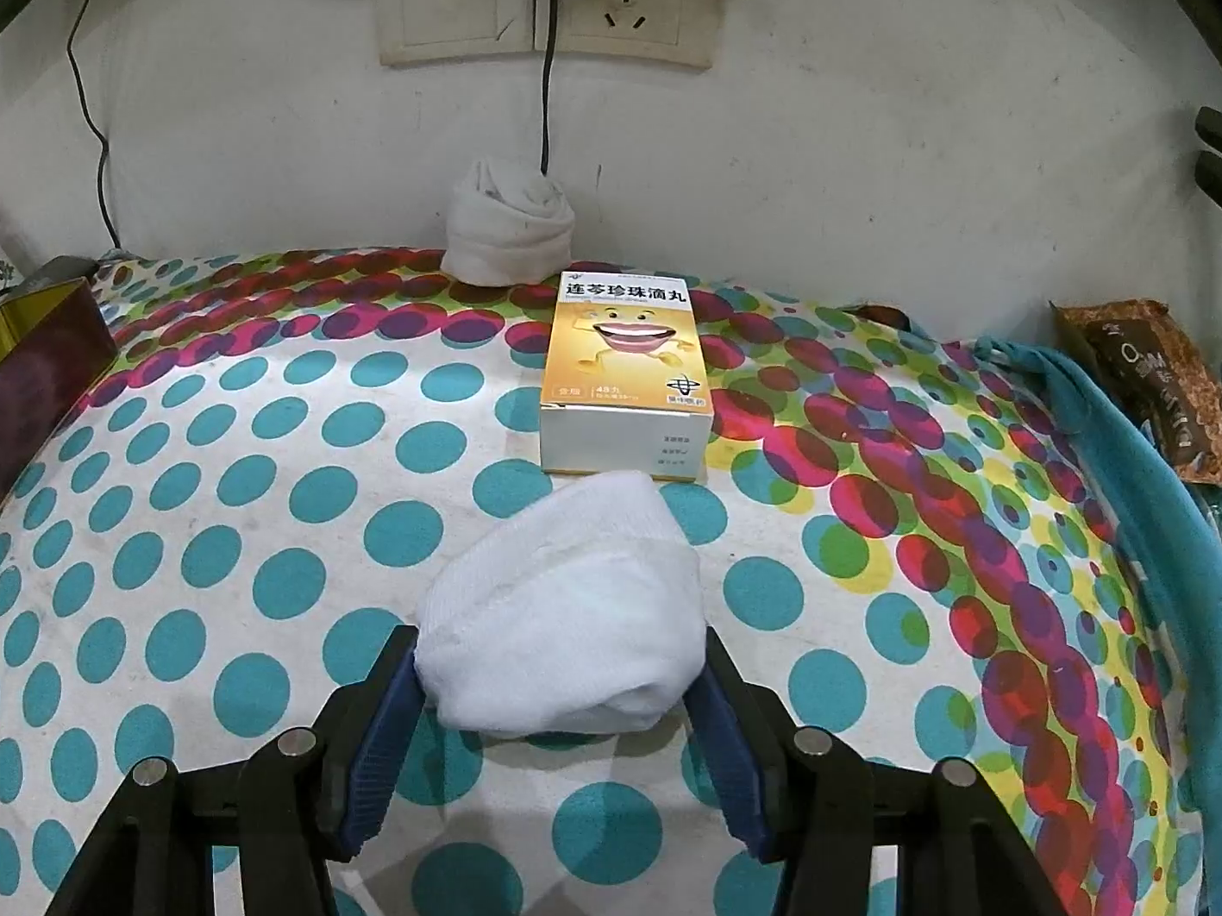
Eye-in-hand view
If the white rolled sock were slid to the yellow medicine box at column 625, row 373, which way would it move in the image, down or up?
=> Up
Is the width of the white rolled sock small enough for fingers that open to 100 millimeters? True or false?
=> True
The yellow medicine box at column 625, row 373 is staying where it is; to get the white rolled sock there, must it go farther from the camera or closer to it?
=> Farther
